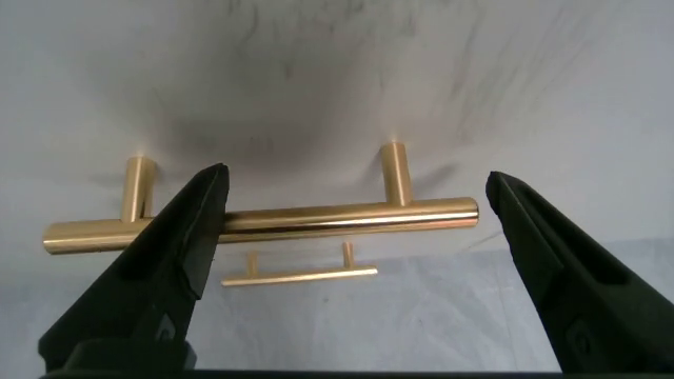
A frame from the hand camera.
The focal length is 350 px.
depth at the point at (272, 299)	51.3 cm
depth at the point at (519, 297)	51.3 cm
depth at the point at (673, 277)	51.5 cm
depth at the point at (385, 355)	49.2 cm
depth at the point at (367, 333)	49.9 cm
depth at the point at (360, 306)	50.9 cm
